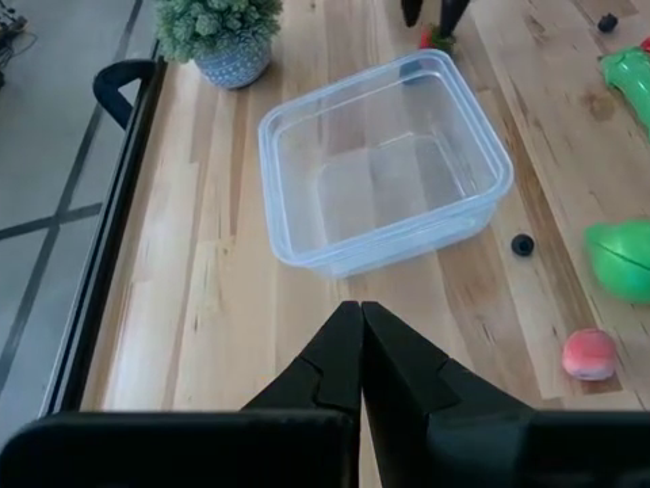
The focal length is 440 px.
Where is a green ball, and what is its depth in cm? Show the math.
Pixel: (641, 255)
Edge pixels: (639, 220), (639, 302)
Size in pixels = 302 - 220 = 82 px
Actual size ≈ 4.8 cm
Distance = focal length · actual size / size in pixels = 440 · 4.8 / 82 = 25.8 cm
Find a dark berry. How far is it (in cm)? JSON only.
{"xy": [523, 243], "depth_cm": 30.7}
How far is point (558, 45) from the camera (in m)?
0.399
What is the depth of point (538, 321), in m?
0.281
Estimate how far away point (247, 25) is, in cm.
45.9
